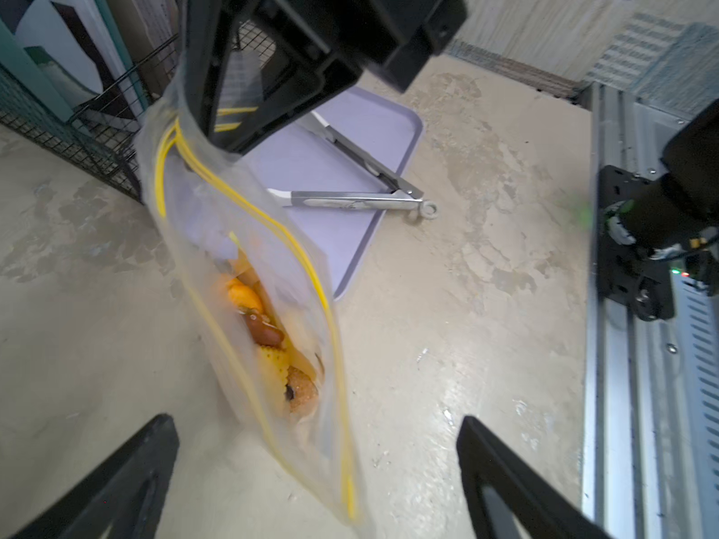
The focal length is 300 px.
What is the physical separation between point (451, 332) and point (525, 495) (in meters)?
0.23

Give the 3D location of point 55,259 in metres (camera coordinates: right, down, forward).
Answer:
(-0.280, -0.008, 0.242)

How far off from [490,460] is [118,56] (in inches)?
14.79

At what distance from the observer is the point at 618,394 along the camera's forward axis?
12.09 inches

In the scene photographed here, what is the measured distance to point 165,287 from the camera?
0.25 meters

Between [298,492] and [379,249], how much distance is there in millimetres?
210

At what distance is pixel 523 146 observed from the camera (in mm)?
442

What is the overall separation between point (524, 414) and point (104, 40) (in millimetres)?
468

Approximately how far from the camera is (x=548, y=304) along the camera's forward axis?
334 millimetres

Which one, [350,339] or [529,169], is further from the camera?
[529,169]

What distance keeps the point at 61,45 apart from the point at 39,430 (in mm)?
278

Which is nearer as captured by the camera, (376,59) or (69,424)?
(376,59)

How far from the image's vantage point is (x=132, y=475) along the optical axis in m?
0.07

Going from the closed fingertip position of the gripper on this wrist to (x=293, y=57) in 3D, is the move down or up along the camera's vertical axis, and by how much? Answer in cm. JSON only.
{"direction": "up", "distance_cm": 12.4}

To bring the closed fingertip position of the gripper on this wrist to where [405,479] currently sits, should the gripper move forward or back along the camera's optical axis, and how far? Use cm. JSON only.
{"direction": "forward", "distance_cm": 14.0}

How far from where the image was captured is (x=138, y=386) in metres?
0.22

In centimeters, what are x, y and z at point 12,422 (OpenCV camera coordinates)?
(-25.1, 10.5, 18.9)

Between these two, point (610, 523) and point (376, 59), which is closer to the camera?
point (376, 59)

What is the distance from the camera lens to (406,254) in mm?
325

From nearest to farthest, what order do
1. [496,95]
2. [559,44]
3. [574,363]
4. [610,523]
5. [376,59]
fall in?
[376,59]
[610,523]
[574,363]
[496,95]
[559,44]

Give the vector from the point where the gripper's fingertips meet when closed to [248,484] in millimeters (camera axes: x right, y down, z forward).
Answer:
(-67, 95, 114)

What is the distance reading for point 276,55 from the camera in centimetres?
12.7

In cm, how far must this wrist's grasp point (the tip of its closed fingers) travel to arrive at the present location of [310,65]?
12.3

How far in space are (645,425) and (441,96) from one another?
0.42 metres

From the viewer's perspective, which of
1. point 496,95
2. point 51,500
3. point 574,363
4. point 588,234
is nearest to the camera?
point 51,500

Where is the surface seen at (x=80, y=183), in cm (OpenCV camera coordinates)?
(-29.4, -8.5, 27.9)

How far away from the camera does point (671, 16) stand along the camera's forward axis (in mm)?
496
